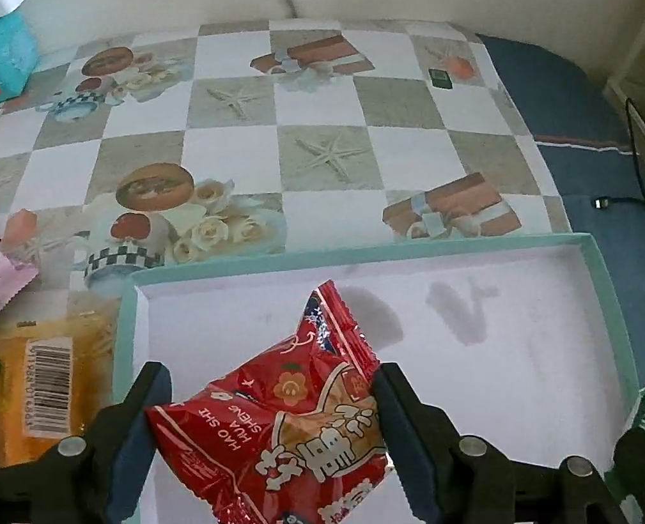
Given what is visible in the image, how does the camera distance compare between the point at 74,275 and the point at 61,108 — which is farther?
the point at 61,108

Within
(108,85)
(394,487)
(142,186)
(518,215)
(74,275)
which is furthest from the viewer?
(108,85)

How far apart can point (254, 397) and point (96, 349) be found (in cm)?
13.2

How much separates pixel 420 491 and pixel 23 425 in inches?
6.40

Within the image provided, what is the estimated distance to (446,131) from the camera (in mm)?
285

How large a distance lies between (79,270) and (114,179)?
0.070 metres

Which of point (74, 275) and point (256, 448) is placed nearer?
point (256, 448)

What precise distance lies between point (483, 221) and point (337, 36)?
21.2 cm

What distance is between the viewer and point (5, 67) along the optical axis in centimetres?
23.9

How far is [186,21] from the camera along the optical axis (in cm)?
32.0

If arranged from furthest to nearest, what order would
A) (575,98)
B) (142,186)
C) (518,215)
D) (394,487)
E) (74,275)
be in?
(575,98)
(518,215)
(142,186)
(74,275)
(394,487)

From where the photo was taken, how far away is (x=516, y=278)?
23.4 cm

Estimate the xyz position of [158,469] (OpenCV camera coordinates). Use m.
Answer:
(-0.078, 0.104, 0.163)

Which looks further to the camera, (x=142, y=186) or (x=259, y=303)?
(x=142, y=186)

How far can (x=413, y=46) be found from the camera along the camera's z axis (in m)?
0.326

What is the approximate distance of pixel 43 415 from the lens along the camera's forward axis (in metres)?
0.132

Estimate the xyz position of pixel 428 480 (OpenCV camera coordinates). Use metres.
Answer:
(0.023, 0.043, 0.068)

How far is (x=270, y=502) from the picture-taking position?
83 mm

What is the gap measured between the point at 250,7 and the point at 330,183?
0.225 metres

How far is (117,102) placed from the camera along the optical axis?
0.271 metres

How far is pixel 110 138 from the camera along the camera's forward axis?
0.827 feet

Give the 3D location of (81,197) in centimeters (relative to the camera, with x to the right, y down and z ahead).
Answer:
(-16.2, -4.5, 22.8)

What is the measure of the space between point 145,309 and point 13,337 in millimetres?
74
